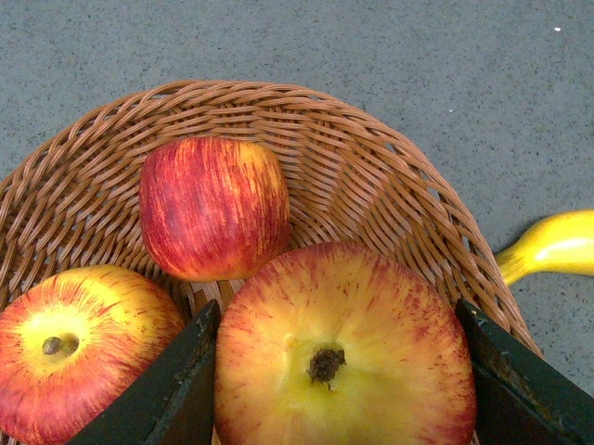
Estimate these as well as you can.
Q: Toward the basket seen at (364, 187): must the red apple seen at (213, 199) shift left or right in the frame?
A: right
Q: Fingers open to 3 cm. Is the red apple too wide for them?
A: Yes
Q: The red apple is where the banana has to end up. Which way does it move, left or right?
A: left
